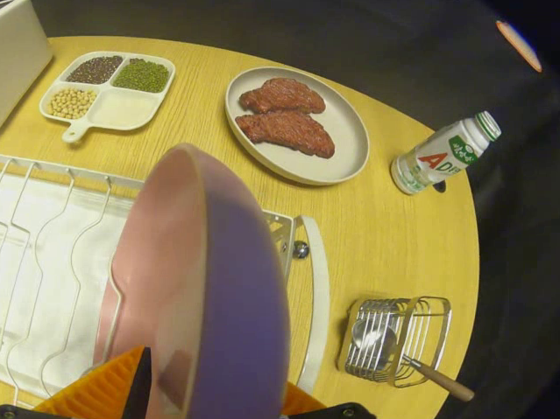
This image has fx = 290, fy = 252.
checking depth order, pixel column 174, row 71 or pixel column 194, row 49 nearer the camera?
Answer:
pixel column 174, row 71
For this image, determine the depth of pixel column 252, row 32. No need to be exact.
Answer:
40 cm
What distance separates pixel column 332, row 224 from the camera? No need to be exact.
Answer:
34 cm
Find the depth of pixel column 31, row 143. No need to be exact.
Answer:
24 cm
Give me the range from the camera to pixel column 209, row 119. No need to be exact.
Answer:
34 cm
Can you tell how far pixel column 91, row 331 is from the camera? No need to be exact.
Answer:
20 cm
